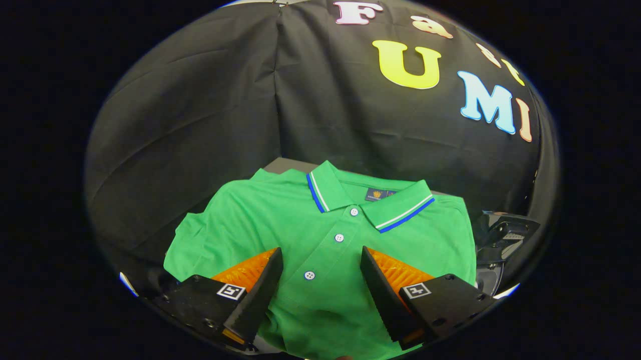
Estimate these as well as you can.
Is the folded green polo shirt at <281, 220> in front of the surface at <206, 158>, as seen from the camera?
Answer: Yes.
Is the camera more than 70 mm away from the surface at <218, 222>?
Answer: Yes.
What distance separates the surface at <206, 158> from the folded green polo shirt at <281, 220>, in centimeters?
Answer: 57.3 cm.
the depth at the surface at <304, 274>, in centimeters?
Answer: 13.0 cm.
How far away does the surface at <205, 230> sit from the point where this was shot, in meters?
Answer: 0.162 m.
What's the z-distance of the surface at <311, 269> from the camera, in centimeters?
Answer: 13.5 cm.
